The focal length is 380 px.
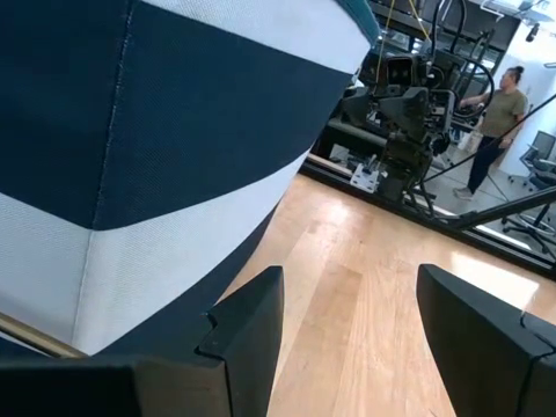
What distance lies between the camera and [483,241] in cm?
69.4

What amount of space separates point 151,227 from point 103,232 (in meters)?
0.018

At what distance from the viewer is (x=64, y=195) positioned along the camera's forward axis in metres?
0.111

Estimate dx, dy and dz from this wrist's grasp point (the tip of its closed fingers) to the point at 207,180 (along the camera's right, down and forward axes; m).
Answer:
(-0.047, -0.031, 0.039)

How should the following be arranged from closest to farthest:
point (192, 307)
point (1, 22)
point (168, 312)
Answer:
point (1, 22) < point (168, 312) < point (192, 307)

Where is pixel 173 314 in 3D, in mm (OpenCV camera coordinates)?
(-56, 58, 209)

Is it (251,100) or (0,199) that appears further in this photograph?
(251,100)

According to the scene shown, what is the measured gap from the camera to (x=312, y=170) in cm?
75.8

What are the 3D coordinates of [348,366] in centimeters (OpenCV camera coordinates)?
(6.2, 13.9, 32.3)

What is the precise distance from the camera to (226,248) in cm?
23.2

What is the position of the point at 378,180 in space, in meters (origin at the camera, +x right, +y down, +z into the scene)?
(0.215, -0.061, 0.788)

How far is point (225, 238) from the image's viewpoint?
21.5 cm

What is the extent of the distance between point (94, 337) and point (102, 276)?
0.101ft

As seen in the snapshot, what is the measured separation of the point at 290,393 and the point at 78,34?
0.883 feet

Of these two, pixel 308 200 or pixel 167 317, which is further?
pixel 308 200

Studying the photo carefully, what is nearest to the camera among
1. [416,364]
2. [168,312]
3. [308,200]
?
[168,312]

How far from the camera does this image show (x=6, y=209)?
0.118 metres

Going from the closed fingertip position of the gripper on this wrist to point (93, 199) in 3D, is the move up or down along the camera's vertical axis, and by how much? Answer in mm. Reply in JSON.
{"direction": "up", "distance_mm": 23}

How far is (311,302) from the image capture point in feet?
1.277

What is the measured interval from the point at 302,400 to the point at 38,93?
0.262 metres

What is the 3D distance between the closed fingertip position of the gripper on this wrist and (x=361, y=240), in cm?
47.5

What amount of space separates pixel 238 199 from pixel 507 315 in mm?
142

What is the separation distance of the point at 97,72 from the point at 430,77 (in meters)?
0.572

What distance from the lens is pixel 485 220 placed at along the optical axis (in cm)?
69.1

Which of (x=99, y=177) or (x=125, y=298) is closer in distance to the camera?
(x=99, y=177)

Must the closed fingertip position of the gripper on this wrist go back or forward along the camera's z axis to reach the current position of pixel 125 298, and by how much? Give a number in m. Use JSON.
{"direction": "forward", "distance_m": 0.038}

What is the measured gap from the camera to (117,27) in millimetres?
88
